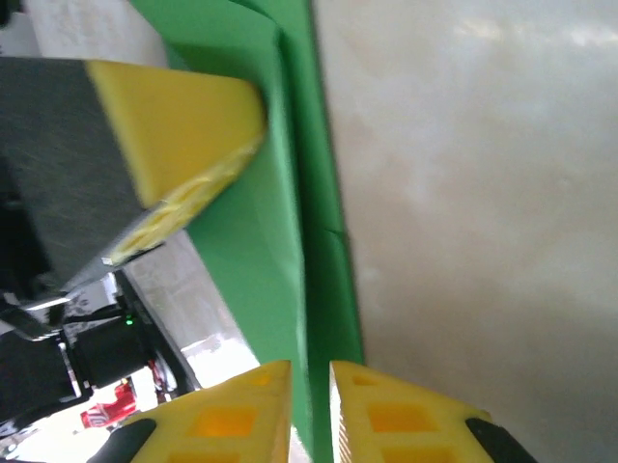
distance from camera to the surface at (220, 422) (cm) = 6.8
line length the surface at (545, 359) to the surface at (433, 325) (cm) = 2.3
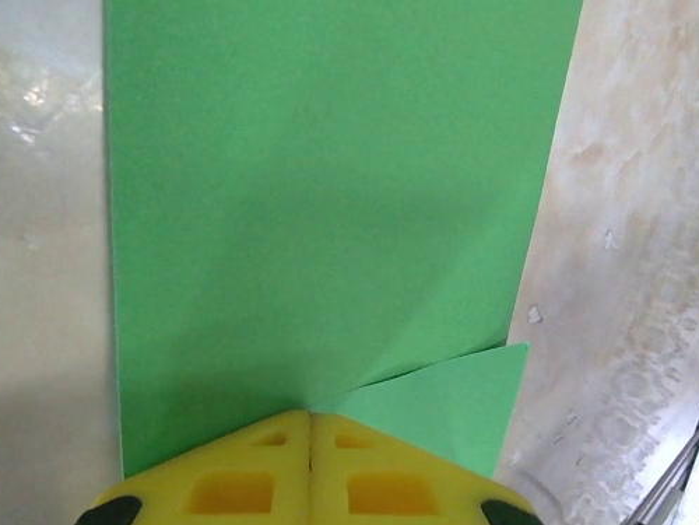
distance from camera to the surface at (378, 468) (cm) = 7.3
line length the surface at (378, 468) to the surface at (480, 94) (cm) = 6.9
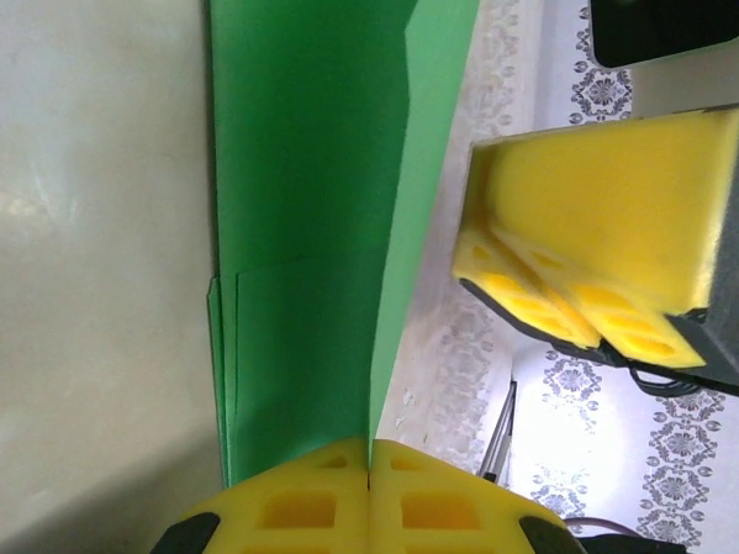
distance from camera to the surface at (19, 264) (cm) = 4.9
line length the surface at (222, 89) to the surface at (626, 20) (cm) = 12.4
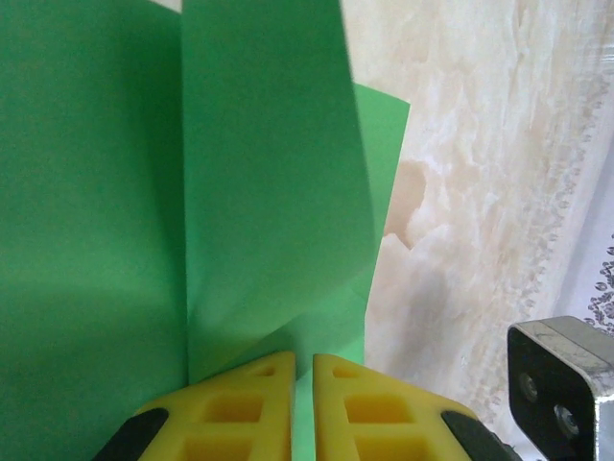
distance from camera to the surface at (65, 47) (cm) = 4.6
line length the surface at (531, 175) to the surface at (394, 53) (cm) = 19.1
